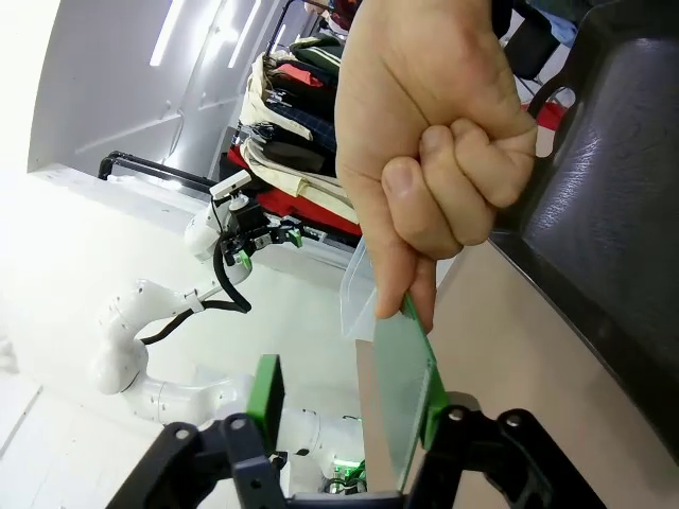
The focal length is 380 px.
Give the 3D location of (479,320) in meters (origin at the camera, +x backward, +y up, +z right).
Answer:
(-0.456, -0.072, 0.174)

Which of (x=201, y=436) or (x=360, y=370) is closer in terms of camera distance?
(x=201, y=436)

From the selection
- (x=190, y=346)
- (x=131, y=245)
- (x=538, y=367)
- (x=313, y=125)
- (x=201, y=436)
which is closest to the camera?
(x=201, y=436)

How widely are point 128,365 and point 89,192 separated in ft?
4.531

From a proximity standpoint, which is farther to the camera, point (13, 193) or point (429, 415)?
point (13, 193)

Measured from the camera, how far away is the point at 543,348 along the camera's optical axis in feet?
1.074

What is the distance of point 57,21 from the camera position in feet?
4.058

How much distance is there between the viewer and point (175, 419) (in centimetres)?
79.8

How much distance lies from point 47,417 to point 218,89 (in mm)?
4361

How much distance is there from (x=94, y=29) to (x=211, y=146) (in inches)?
149.11

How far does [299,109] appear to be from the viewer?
157.8cm

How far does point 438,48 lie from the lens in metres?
0.129

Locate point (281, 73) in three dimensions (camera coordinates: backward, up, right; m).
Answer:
(-1.566, 0.851, -0.263)

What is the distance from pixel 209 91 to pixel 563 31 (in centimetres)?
430.7

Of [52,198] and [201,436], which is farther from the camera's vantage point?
[52,198]

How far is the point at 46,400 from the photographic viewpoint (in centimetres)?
232.3

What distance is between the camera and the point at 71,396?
2.402 m

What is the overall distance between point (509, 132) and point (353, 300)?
58.9 centimetres

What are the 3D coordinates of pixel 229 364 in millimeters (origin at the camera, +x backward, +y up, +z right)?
(-2046, -569, -621)

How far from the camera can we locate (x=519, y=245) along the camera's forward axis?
12.72 inches

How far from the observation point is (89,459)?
218.8 centimetres

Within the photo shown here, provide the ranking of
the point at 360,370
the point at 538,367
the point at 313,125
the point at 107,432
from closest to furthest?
the point at 538,367, the point at 360,370, the point at 313,125, the point at 107,432

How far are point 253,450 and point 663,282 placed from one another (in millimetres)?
236
